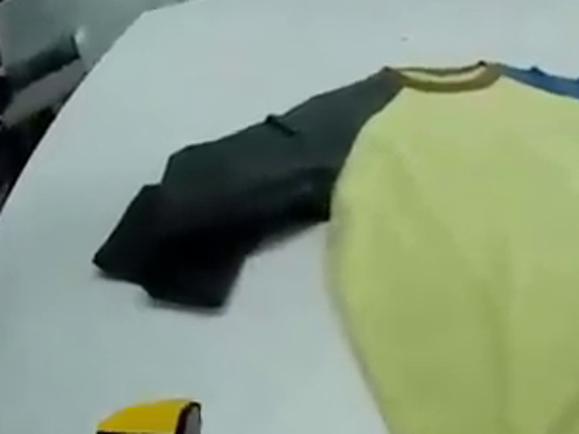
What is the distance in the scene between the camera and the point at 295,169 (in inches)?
11.19

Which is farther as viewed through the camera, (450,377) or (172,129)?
(172,129)

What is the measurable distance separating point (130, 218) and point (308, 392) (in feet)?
0.591

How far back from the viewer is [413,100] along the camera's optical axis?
0.350 m

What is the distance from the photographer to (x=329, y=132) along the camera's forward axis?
32.3 centimetres

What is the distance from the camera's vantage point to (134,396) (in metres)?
0.184

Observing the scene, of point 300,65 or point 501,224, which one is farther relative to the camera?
point 300,65

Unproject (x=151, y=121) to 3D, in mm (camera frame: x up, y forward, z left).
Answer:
(97, 404, 149)

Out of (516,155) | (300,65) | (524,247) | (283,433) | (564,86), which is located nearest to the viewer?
(283,433)

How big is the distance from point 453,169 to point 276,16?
0.527 meters

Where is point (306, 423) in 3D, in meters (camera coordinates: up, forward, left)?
(-0.089, 0.162, -0.003)

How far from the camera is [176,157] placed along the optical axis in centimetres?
31.8

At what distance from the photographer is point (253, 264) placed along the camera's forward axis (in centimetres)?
23.7

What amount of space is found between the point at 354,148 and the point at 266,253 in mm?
113

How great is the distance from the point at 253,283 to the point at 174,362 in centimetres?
6.3

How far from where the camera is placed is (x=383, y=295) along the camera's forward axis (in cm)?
20.4

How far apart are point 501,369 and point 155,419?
0.491 feet

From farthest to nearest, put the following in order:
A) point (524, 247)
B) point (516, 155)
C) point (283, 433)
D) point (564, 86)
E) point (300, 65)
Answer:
point (300, 65) → point (564, 86) → point (516, 155) → point (524, 247) → point (283, 433)

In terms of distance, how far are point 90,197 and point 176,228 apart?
12.3cm

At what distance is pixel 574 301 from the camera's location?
0.174m

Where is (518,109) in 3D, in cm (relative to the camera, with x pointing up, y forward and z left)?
(10.3, 32.2, -20.6)

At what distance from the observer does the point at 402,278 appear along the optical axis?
20.9 cm

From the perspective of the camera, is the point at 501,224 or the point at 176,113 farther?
the point at 176,113
